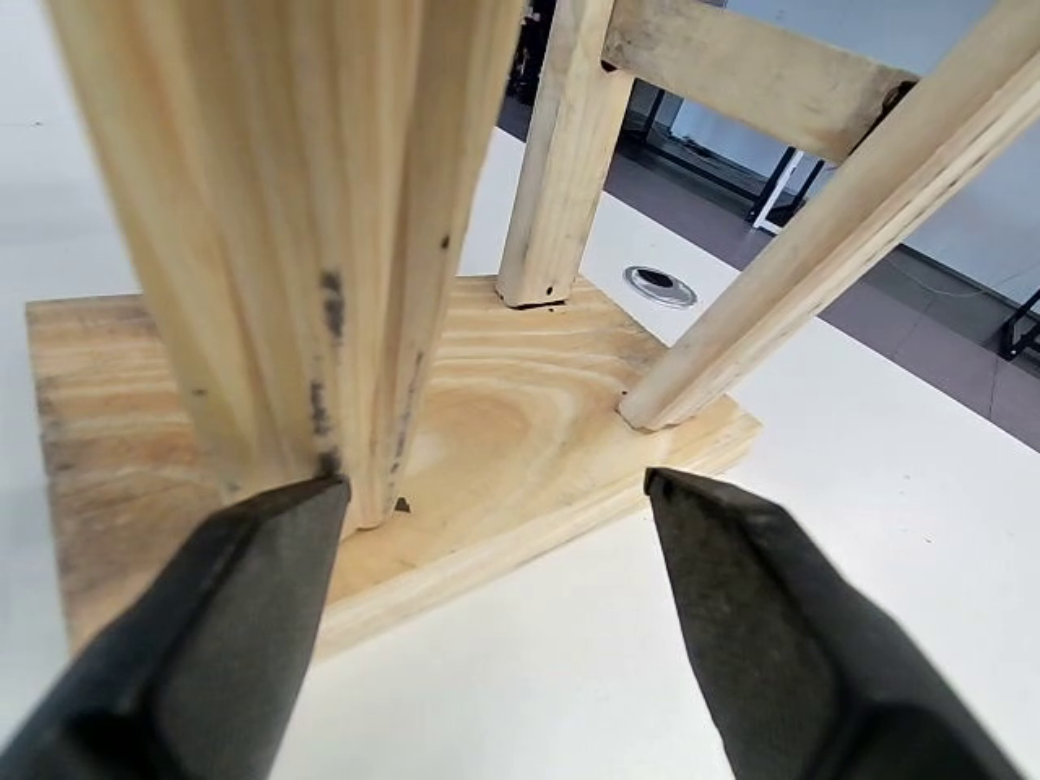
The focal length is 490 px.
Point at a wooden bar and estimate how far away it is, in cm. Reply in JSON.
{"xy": [977, 101], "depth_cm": 10.2}
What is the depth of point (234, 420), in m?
0.089
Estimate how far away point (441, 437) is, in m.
0.163
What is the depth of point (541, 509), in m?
0.155
